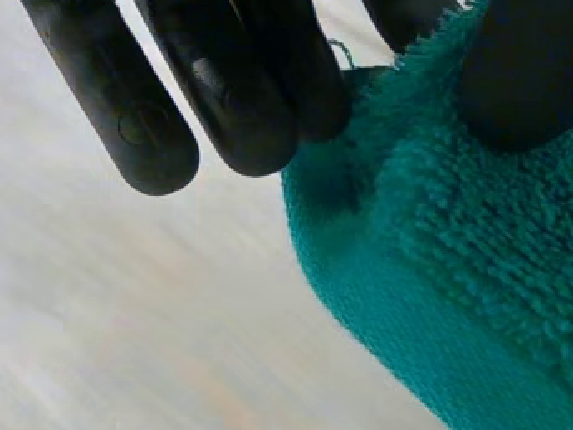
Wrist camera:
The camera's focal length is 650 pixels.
How much farther the spot at (20, 165) is than the spot at (236, 402) from the camera: 169 millimetres.
The spot at (354, 381) has a depth from the camera of 531 millimetres.
The camera is separated from the spot at (107, 294) by 634 millimetres.
The estimated depth of the spot at (186, 412) from the camera is 569 millimetres.
The z-distance from the camera to the spot at (58, 429) is 602 millimetres.
The straight-line distance between the spot at (236, 402) and the spot at (107, 294) is 170 millimetres.
